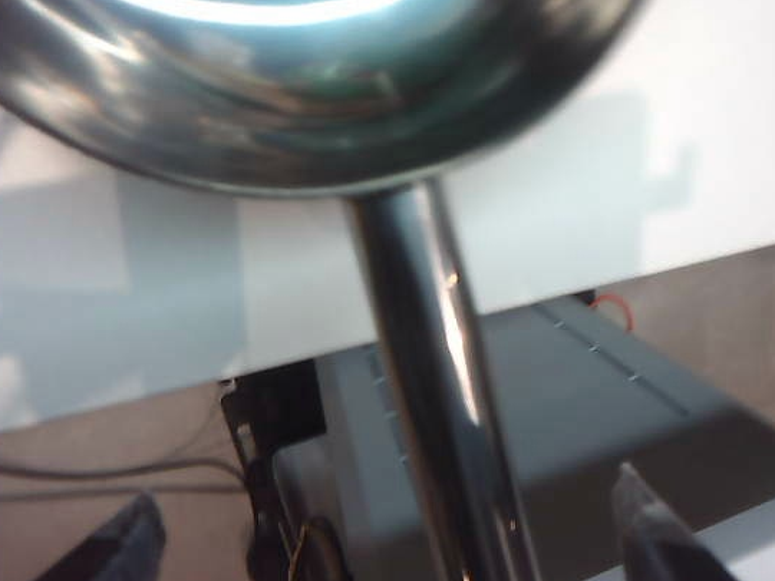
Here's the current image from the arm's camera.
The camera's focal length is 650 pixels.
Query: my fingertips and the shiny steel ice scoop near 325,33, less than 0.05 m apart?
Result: no
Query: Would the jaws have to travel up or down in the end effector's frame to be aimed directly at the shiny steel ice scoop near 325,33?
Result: up
